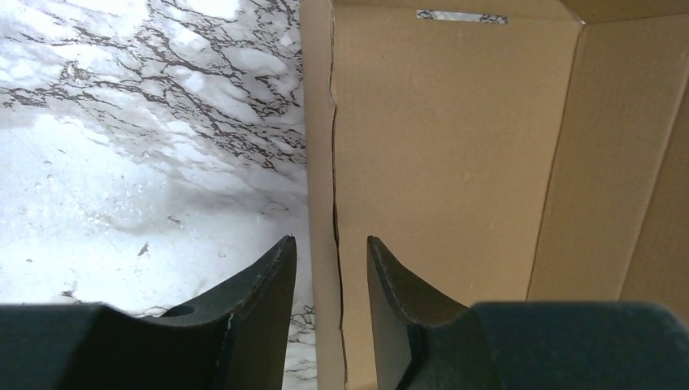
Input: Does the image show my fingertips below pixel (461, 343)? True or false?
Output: false
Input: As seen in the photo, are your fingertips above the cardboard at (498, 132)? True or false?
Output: false
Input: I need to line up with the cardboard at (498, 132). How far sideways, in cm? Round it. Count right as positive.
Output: 10
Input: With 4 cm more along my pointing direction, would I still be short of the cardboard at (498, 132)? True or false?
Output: true
